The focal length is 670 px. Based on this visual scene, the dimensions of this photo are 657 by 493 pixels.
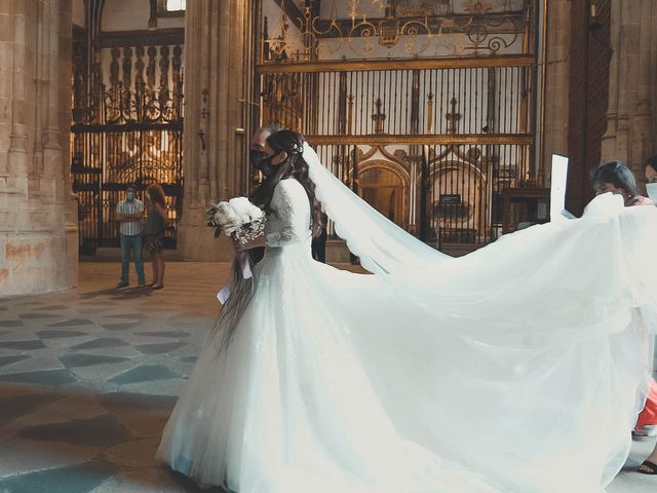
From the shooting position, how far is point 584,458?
9.05 feet

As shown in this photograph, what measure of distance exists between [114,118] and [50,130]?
10.3 meters

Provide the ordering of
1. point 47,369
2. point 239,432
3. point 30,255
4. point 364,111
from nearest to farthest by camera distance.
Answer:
1. point 239,432
2. point 47,369
3. point 30,255
4. point 364,111

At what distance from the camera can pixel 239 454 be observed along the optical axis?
260 cm

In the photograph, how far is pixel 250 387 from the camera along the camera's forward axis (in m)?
2.66

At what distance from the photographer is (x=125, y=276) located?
9.59m

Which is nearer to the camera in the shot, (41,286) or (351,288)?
(351,288)

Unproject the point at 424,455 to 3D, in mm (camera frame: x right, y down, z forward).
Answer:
(402, 876, 2820)

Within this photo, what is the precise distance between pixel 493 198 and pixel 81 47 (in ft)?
42.0

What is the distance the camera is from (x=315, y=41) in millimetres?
14867

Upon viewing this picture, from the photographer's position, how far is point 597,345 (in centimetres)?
285

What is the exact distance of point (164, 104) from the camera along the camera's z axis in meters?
17.9

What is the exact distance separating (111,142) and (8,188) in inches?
384

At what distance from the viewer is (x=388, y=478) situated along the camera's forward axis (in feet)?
8.75

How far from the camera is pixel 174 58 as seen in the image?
1931cm

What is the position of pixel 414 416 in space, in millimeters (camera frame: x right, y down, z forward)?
(368, 730, 2891)

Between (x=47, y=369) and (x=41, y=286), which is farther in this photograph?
(x=41, y=286)

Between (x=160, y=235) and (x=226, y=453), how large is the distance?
23.6 feet

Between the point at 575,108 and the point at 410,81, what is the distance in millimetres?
12140

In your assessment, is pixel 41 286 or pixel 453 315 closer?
pixel 453 315

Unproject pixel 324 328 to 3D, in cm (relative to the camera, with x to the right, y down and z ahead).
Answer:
(-2, 34, 282)

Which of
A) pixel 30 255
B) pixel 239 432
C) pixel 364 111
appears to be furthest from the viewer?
pixel 364 111

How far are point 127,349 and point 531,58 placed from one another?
10.2 metres
